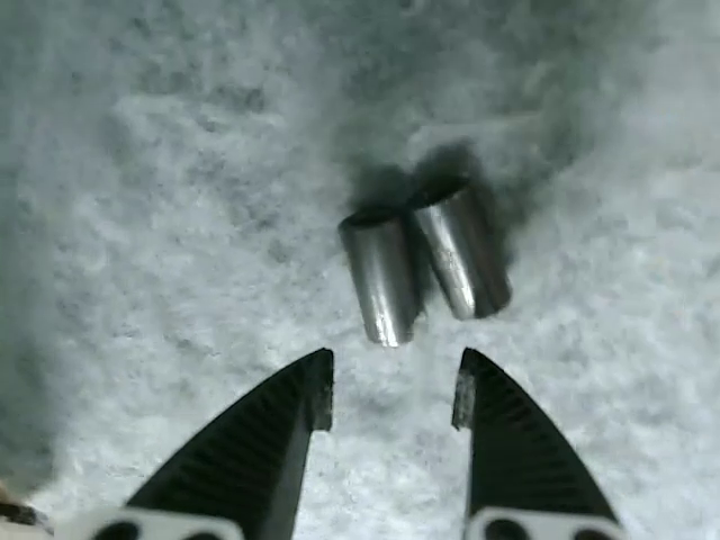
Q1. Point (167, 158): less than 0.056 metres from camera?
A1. no

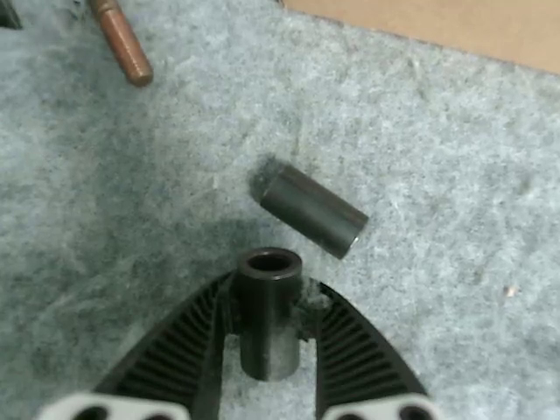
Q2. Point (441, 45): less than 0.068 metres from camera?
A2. no

